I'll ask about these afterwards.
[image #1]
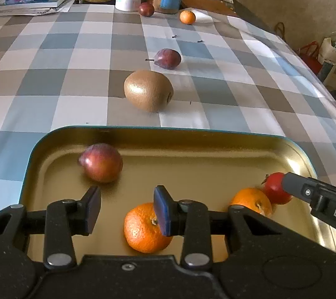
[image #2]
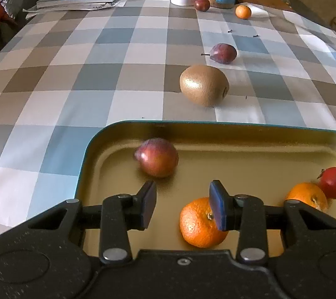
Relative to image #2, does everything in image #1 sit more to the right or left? left
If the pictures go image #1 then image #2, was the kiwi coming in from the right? no
